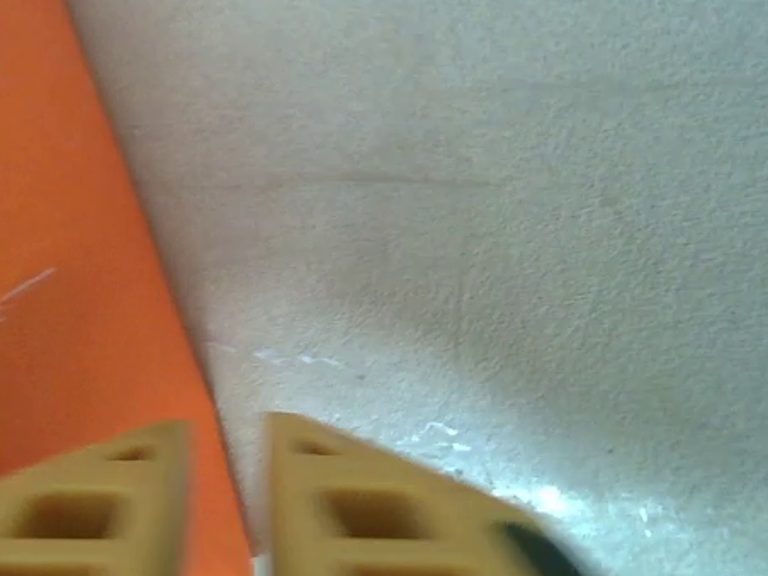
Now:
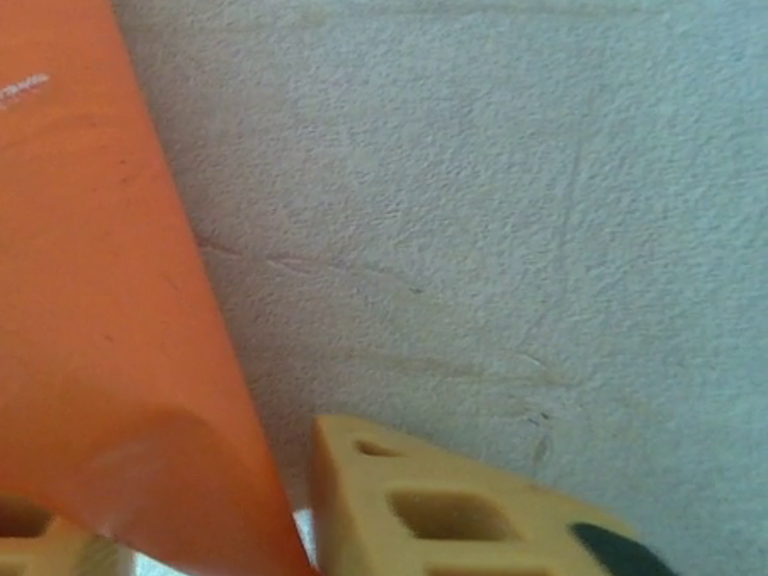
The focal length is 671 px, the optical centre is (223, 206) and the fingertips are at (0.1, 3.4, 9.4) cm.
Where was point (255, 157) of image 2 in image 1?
[242, 278]
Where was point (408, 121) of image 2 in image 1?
[345, 255]
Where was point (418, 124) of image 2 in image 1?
[352, 257]
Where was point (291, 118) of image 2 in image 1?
[265, 251]
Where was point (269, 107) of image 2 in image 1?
[249, 243]
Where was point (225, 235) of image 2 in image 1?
[224, 334]
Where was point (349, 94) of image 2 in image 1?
[303, 235]
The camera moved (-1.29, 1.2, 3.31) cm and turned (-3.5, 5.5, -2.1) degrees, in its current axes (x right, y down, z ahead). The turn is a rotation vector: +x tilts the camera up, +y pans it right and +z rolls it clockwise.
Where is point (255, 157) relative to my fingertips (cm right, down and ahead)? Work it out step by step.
In image 1: (242, 278)
Lens distortion: small
With the camera's turn undone = (242, 278) rotated by (3.5, -5.5, 2.1) degrees = (176, 236)
Disparity in x = 176 - 255 = -79 px
Pixels from centre = 176 - 223 = -47 px
Depth = (focal length × move right - pixels from centre × move ahead) / disparity = (671 × (-1.29) - (-47) × 3.31) / (-79) = (-865.59 - (-155.57)) / (-79) = -710.02 / (-79) = 9.0 cm
Right of the camera = (x - centre x) × depth / focal length = (255 - 223) × 9.0 / 671 = 0.4 cm
Down from the camera = (y - centre y) × depth / focal length = (157 - 206) × 9.0 / 671 = -0.7 cm
From the fingertips = (right, down, depth) - fingertips = (0.4, -0.7, 9.0) - (0.1, 3.4, 9.4) = (0.3, -4.1, -0.4) cm
Is that point where the fingertips would close? no
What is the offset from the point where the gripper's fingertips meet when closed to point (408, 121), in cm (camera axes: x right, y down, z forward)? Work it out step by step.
In image 1: (345, 255)
Lens distortion: small
With the camera's turn undone = (345, 255) rotated by (3.5, -5.5, 2.1) degrees = (278, 217)
Disparity in x = 278 - 408 = -130 px
Pixels from centre = 278 - 223 = 55 px
Depth = (focal length × move right - pixels from centre × move ahead) / disparity = (671 × (-1.29) - 55 × 3.31) / (-130) = (-865.59 - 182.05) / (-130) = -1047.64 / (-130) = 8.1 cm
Right of the camera = (x - centre x) × depth / focal length = (408 - 223) × 8.1 / 671 = 2.2 cm
Down from the camera = (y - centre y) × depth / focal length = (121 - 206) × 8.1 / 671 = -1.0 cm
From the fingertips = (right, down, depth) - fingertips = (2.2, -1.0, 8.1) - (0.1, 3.4, 9.4) = (2.1, -4.4, -1.3) cm
Is that point where the fingertips would close? no
